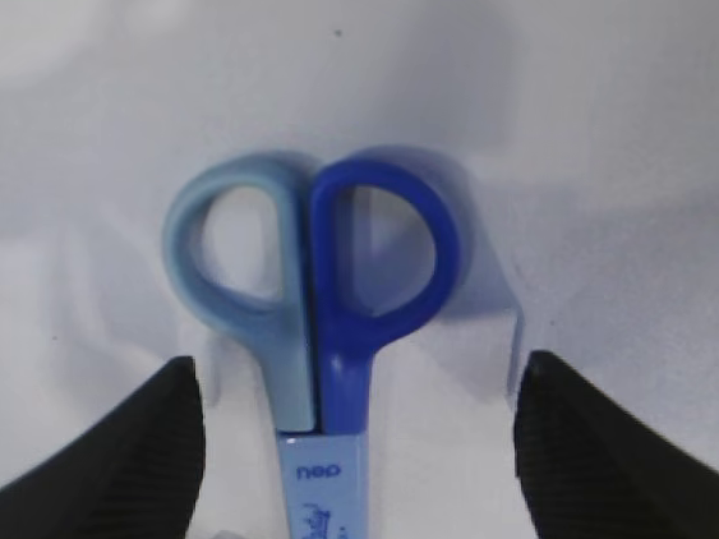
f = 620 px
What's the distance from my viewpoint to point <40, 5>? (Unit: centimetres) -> 9.9 centimetres.
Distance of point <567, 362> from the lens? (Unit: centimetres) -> 12.3 centimetres.
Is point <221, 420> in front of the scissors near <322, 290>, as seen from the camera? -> No.
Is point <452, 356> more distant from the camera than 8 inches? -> No.
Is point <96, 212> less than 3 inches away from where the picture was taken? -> No.
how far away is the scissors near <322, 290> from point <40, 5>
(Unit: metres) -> 0.065 metres.
